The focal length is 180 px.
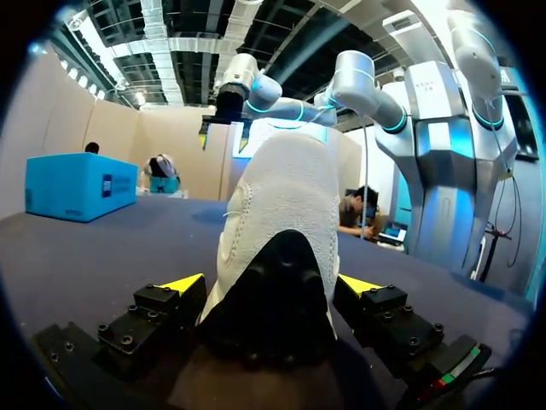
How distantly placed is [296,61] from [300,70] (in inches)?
24.50

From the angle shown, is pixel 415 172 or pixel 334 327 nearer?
pixel 334 327

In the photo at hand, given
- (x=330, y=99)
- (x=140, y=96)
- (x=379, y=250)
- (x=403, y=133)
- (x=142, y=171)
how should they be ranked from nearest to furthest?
(x=379, y=250) < (x=403, y=133) < (x=330, y=99) < (x=142, y=171) < (x=140, y=96)

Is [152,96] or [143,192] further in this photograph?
[152,96]

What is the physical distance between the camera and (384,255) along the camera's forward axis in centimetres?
29.7

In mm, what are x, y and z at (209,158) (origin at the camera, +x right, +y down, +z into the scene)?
(-803, -652, 2168)

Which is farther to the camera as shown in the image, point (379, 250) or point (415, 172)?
point (415, 172)

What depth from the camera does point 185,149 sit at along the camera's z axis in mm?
2071

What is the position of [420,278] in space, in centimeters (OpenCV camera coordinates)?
(22.5, 10.4, 18.9)

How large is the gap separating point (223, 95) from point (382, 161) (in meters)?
3.258

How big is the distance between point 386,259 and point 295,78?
18.335 feet

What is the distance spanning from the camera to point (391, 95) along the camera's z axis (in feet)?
1.591

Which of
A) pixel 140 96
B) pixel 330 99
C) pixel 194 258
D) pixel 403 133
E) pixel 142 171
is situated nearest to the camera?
pixel 194 258

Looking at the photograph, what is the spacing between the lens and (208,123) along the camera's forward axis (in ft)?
1.331

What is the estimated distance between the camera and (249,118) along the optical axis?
43.3 centimetres

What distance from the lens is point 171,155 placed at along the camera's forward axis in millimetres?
2042

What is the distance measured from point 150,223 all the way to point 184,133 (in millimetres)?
2182

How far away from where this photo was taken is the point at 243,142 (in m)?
0.424

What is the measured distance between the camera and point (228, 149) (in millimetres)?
2213

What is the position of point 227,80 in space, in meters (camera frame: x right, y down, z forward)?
(-0.123, -0.354, 0.396)

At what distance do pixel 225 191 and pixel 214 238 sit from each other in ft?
6.767

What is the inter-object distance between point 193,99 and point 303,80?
358.9 cm

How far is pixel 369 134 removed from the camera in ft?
10.026
